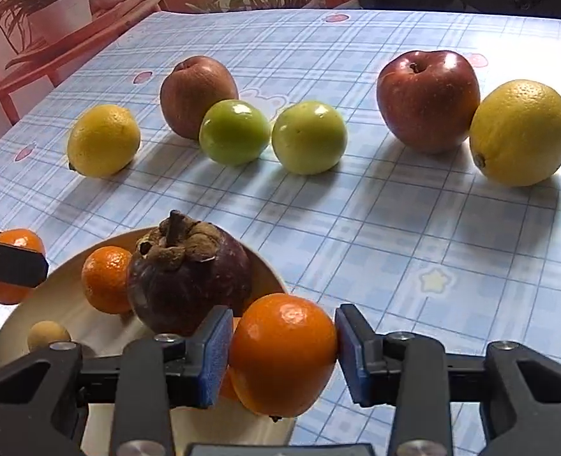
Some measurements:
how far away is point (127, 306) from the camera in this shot Approx. 25.7 cm.
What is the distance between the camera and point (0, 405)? Approx. 6.2 cm.
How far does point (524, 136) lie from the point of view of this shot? Approx. 22.3 cm.
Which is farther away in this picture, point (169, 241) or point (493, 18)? Point (493, 18).
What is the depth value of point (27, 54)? Approx. 91.2 cm.
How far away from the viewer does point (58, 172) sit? Approx. 43.8 cm.
